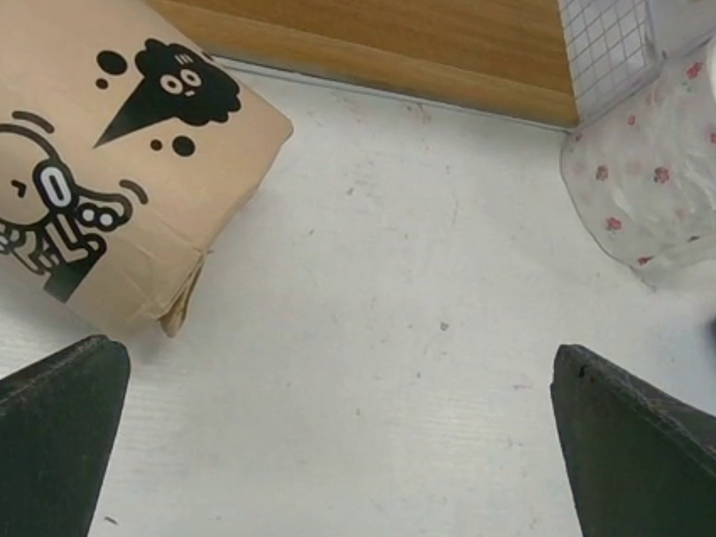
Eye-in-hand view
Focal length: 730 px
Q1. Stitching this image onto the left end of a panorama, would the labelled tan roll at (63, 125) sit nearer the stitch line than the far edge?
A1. No

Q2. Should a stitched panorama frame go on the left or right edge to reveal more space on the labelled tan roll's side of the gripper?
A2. Left

